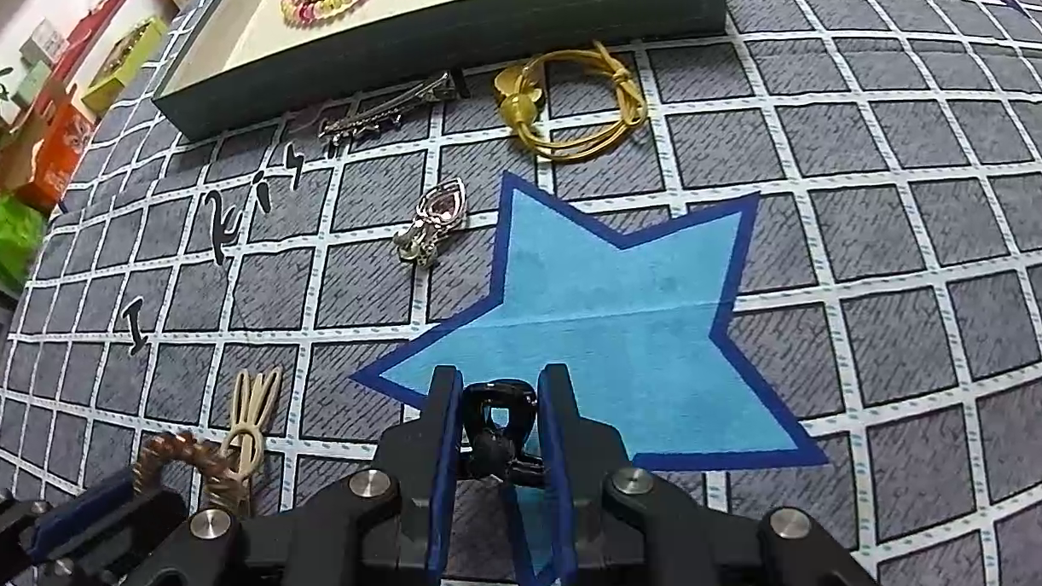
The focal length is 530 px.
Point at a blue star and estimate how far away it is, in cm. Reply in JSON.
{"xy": [635, 314], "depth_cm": 14.9}
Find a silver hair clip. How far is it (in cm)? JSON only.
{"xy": [441, 210], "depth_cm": 18.3}
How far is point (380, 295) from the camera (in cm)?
17.6
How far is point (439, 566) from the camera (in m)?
0.069
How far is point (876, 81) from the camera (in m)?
0.165
